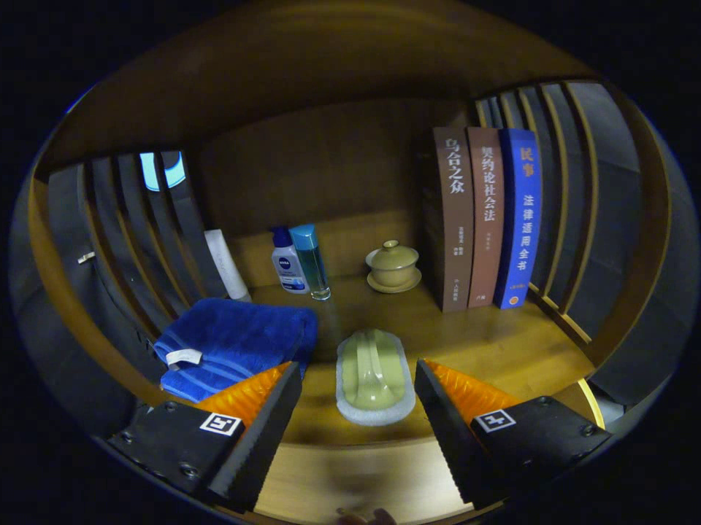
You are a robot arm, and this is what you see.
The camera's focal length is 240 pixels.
The saucer at pixel 399,289 closer than 0.15 meters to the lens?
Answer: Nope
I need to know which of the pale green scrubbing brush at pixel 373,375 and the wooden countertop at pixel 491,343 is farther from the camera.
Answer: The wooden countertop
Now find how far the wooden countertop at pixel 491,343 is from the white tube at pixel 227,266. (Unit: m)
Answer: ~0.412 meters
Estimate depth: the white tube at pixel 227,266. (Unit: m)
Answer: ~0.368 meters
please estimate depth for the folded blue towel at pixel 232,343
(Unit: m)
Answer: ~0.219 meters
Depth to the surface at 250,170, please. (Unit: m)
Answer: ~0.366 meters
